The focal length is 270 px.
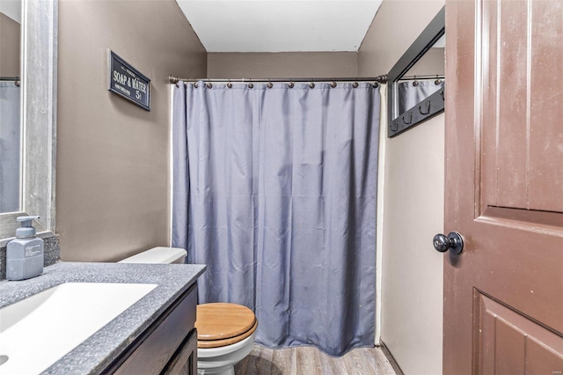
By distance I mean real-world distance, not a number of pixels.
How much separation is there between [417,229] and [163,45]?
1.83 m

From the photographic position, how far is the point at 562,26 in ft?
1.45

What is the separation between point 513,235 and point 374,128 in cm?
133

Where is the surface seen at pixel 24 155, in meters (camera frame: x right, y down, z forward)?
(-0.81, -0.10, 0.84)

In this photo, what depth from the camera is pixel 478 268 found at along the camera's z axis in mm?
627

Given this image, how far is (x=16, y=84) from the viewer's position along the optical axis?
2.68 feet

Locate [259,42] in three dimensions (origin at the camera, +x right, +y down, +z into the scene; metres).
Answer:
(-0.19, -1.29, 2.37)

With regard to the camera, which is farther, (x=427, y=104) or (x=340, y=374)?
(x=340, y=374)

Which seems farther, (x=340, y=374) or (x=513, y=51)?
(x=340, y=374)

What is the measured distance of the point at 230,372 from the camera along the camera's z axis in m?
1.31

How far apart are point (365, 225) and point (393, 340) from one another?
0.69 metres

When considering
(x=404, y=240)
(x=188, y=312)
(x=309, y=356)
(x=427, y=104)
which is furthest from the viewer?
(x=309, y=356)

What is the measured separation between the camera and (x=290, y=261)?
1790mm

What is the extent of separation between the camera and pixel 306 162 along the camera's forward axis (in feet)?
5.77

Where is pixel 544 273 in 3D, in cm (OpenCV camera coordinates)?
(46, 15, 47)

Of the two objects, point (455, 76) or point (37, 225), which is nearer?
point (455, 76)

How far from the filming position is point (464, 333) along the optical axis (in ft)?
2.20

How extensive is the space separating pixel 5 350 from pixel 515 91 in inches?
46.4

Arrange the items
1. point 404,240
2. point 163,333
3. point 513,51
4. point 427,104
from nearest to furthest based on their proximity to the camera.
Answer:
point 513,51, point 163,333, point 427,104, point 404,240

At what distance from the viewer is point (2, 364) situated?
0.54m

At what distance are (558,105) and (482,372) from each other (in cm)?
60

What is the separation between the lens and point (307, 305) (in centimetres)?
179

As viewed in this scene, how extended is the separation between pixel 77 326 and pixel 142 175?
3.15 ft
